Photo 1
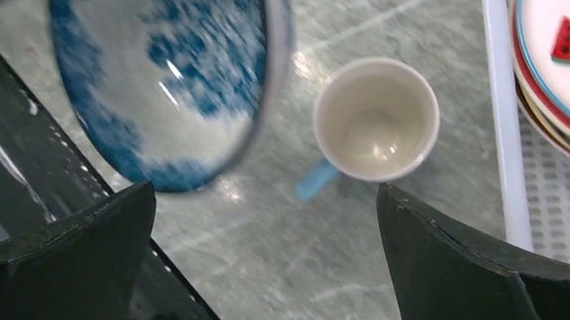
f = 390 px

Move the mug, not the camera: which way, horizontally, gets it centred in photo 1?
left
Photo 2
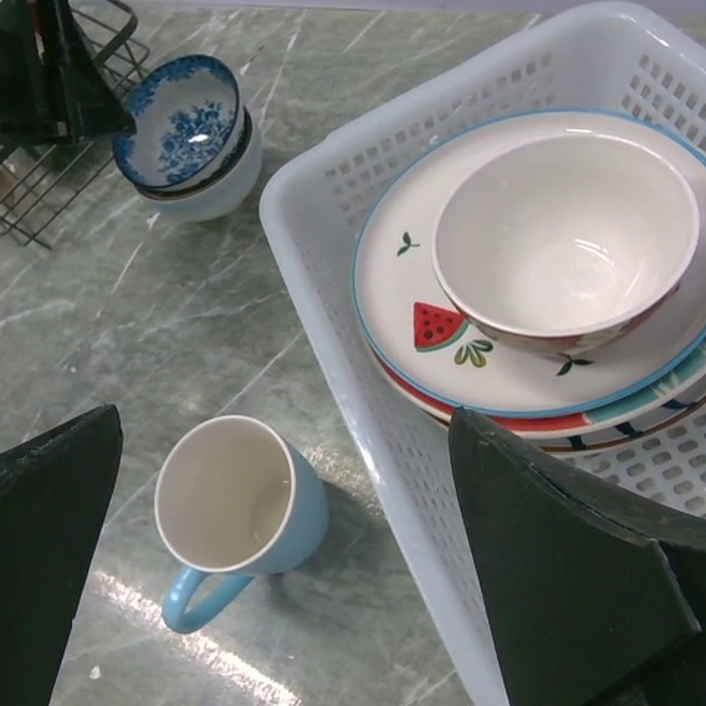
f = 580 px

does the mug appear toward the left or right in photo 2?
left
